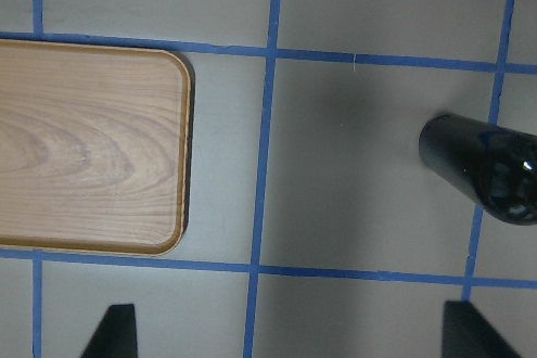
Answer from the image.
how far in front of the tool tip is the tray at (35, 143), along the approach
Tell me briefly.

Looking down the gripper's axis, the fingertips are behind the tray at (35, 143) by 378 millimetres.

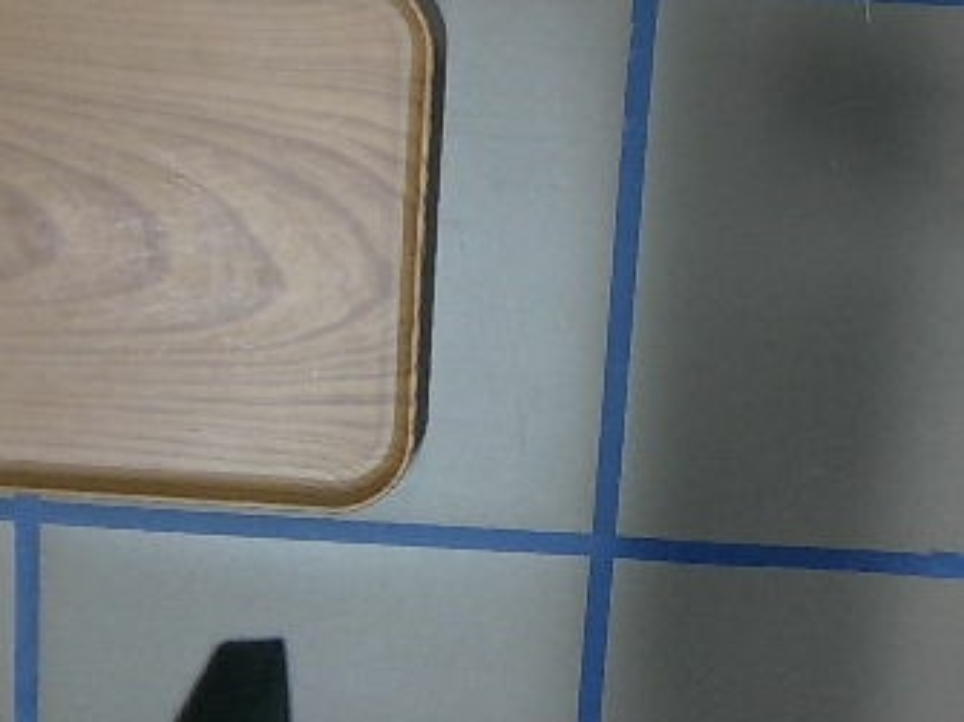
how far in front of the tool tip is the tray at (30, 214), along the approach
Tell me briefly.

Looking down the gripper's axis, the fingertips are behind the tray at (30, 214) by 377 millimetres.

